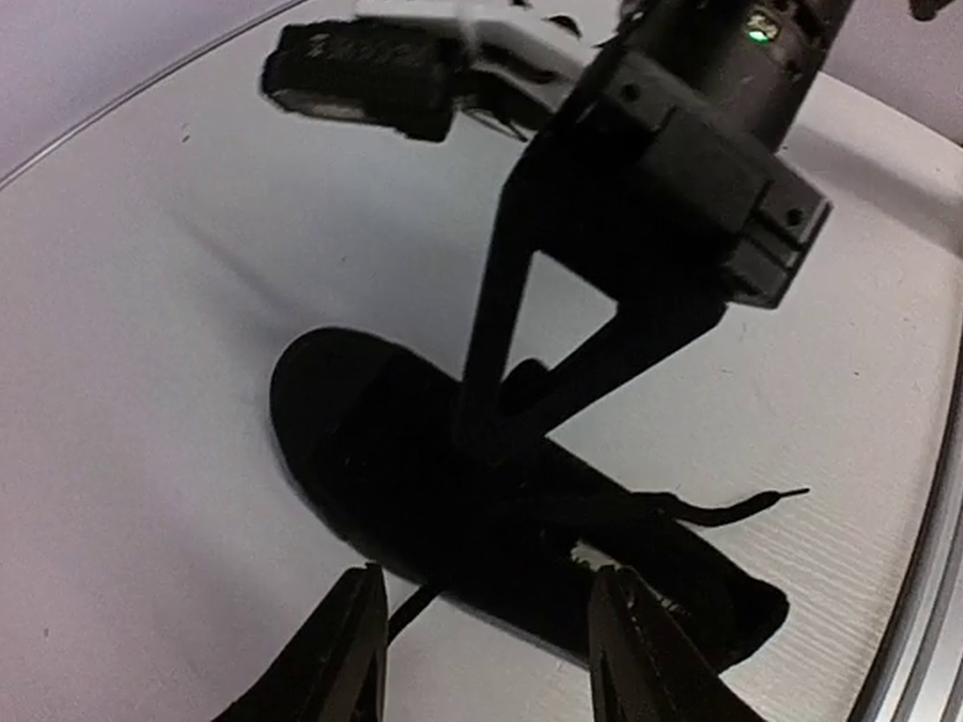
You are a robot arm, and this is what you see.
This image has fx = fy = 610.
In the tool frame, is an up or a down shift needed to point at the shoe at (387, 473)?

down

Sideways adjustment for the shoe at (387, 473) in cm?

4.6 centimeters to the left

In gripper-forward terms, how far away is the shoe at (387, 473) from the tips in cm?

about 12.2 centimeters

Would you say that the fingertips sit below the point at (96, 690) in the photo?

no

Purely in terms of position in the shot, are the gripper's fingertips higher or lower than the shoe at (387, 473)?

lower

